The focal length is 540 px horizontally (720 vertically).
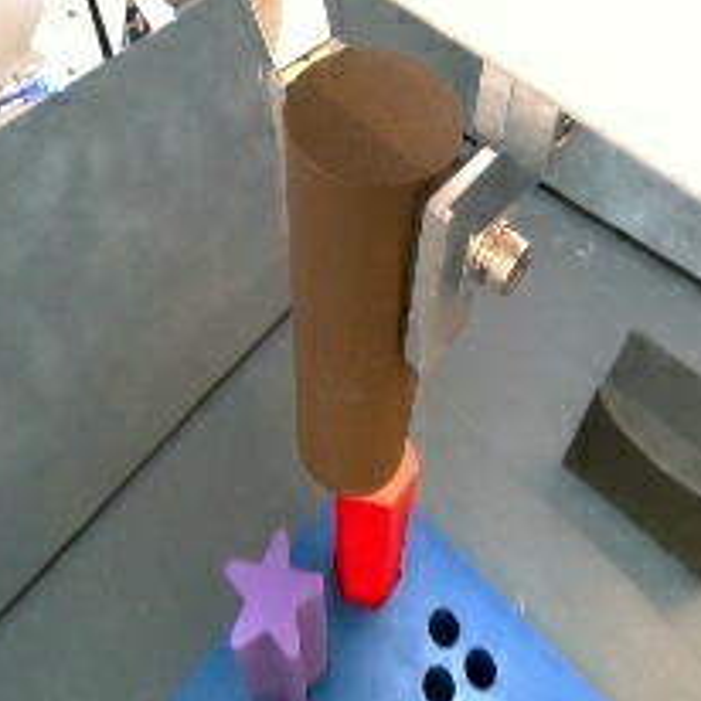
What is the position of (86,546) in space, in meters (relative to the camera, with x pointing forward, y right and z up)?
(0.388, -0.198, -0.110)

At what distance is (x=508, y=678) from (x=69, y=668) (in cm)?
28.6

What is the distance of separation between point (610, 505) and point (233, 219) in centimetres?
35.6

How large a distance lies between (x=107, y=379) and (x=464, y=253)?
35.5 centimetres

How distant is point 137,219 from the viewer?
0.418 m

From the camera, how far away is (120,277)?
0.410 metres

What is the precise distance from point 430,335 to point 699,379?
1.294 ft

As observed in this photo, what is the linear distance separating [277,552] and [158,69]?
33.1 centimetres

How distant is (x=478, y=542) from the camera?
398 mm

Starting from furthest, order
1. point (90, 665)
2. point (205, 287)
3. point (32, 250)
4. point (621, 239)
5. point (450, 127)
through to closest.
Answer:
1. point (621, 239)
2. point (205, 287)
3. point (32, 250)
4. point (90, 665)
5. point (450, 127)

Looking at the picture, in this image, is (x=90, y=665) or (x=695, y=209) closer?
(x=90, y=665)

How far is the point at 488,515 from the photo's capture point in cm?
41.0

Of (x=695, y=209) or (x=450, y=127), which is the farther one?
(x=695, y=209)

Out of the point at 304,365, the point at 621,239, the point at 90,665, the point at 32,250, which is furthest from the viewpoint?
the point at 621,239

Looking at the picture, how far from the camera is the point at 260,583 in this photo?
0.742 ft

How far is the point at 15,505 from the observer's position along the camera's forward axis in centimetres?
36.4

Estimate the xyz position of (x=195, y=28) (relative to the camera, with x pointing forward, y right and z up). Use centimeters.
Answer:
(44.8, -13.0, 20.2)

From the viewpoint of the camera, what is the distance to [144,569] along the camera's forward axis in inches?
14.99

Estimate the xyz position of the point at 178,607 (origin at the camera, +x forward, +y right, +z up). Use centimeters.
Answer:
(36.8, -12.2, -13.7)

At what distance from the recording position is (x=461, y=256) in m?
0.121

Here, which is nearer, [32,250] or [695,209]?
[32,250]

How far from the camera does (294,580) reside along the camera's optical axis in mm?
227

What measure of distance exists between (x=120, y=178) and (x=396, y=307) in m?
0.344
